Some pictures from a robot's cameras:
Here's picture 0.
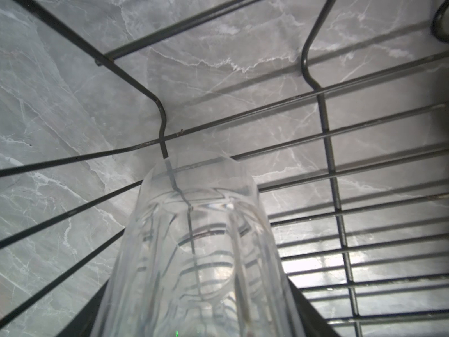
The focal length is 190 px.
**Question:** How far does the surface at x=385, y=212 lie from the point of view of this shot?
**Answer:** Approx. 16.0 cm

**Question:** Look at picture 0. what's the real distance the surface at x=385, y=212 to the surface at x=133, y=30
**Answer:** Approx. 23.7 cm

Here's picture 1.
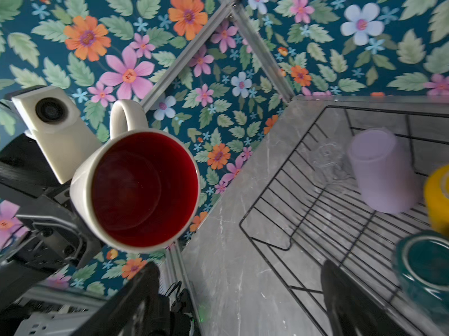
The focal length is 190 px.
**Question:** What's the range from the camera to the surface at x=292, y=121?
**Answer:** Approx. 66.8 cm

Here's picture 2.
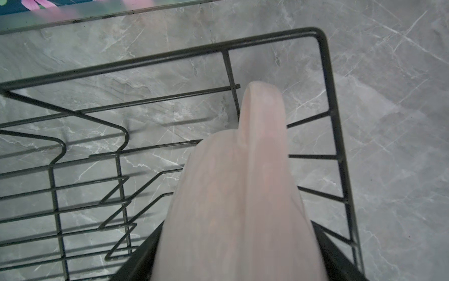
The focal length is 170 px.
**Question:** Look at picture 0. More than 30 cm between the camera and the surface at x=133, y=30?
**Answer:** No

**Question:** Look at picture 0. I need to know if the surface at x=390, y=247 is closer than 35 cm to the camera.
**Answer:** Yes

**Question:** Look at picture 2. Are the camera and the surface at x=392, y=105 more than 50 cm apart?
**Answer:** No

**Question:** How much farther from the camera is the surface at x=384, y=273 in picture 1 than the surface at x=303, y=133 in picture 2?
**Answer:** 8.7 cm

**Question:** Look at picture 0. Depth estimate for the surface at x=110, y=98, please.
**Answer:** Approx. 15.1 cm

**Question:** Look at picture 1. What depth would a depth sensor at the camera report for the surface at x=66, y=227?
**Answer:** Approx. 14.2 cm

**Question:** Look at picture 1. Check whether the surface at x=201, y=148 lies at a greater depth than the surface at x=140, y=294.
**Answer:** Yes

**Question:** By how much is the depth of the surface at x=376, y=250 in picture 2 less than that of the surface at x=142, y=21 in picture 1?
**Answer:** 34.3 cm

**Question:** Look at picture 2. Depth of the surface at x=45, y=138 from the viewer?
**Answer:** Approx. 22.2 cm

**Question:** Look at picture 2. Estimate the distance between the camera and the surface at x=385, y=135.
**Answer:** Approx. 20.2 cm

